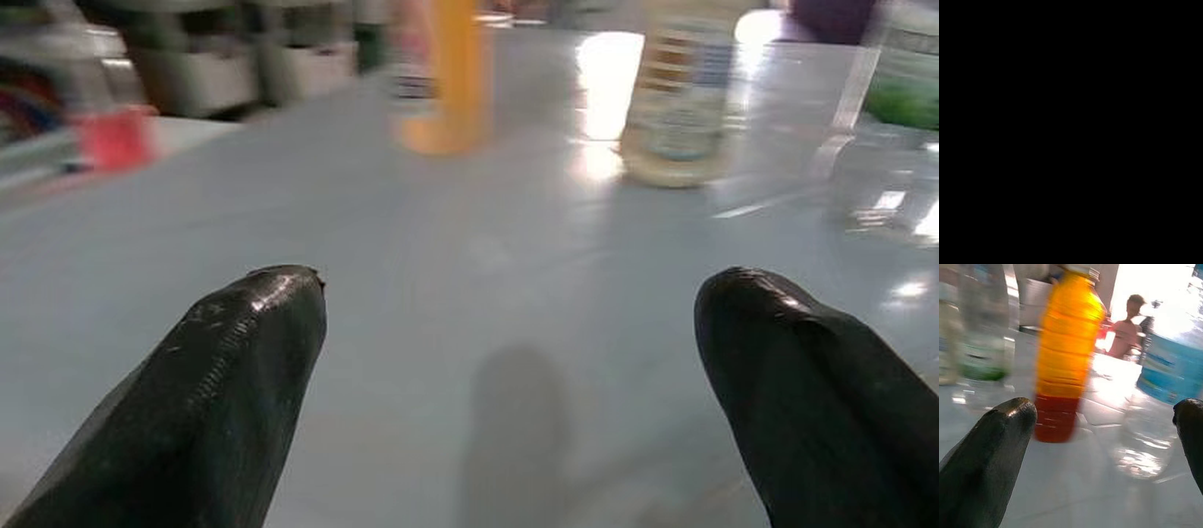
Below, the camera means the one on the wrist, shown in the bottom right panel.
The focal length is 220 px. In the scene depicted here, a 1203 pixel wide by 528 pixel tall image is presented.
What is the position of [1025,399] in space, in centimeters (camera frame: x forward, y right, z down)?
(9.8, -1.9, 0.1)

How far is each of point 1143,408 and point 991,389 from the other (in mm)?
173

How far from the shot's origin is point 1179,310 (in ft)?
0.56

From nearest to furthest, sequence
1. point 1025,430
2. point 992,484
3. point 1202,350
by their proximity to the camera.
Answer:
point 992,484
point 1025,430
point 1202,350

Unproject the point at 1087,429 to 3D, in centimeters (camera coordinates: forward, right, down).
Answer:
(30.1, 2.3, 4.5)

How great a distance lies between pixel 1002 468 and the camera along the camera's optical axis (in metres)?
0.07

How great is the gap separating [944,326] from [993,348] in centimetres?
11.1

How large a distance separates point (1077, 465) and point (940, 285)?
272mm

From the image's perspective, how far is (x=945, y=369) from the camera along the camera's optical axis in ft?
1.10

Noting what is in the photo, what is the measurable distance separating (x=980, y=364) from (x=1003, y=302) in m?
0.07

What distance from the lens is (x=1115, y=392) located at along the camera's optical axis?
1.516 ft

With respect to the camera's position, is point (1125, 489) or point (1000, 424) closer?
point (1000, 424)

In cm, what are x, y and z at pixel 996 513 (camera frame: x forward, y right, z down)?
(6.9, -2.3, 3.5)

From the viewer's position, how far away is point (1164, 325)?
0.588ft

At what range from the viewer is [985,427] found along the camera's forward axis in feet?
0.23

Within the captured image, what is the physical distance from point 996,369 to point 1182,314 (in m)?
0.19

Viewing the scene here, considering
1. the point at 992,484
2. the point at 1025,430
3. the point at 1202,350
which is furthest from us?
the point at 1202,350

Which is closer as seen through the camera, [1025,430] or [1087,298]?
[1025,430]

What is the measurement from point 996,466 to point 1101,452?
202 millimetres

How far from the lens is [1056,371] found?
0.23m

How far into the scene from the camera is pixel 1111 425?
324mm

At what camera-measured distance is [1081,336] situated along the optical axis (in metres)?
0.21
